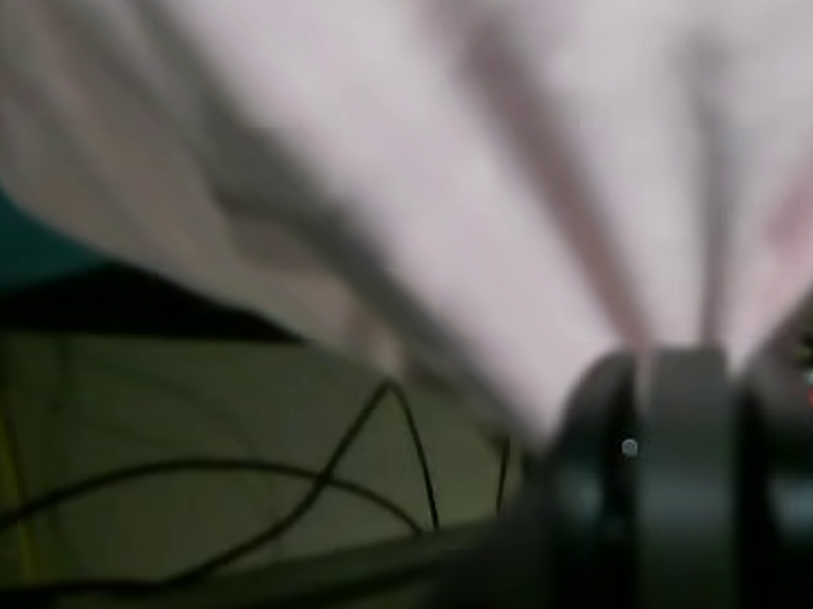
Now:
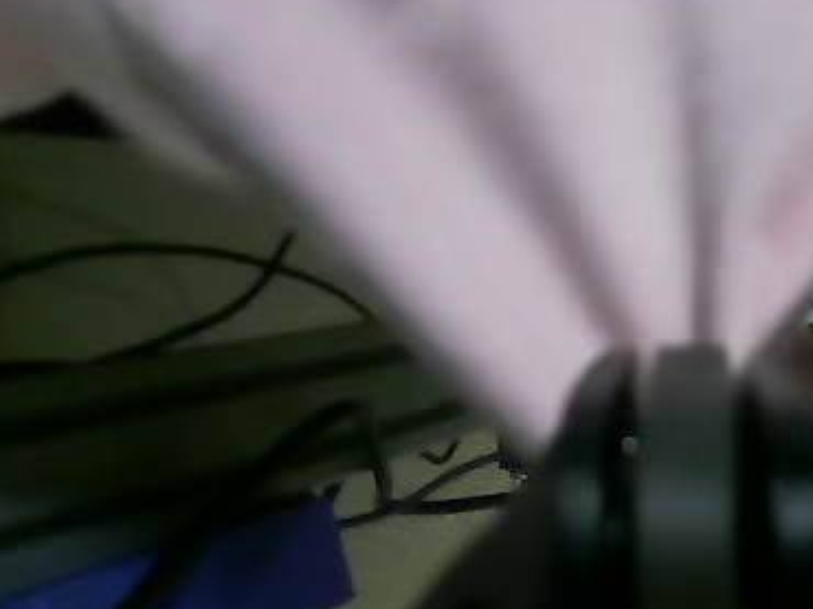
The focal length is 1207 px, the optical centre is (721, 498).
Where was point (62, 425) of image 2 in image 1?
out of view
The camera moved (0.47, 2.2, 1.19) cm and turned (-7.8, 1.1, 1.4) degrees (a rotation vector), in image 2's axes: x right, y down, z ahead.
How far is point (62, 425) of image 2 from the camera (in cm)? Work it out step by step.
Match in image 1: out of view, so can't triangulate
Depth by eye: about 34.0 cm
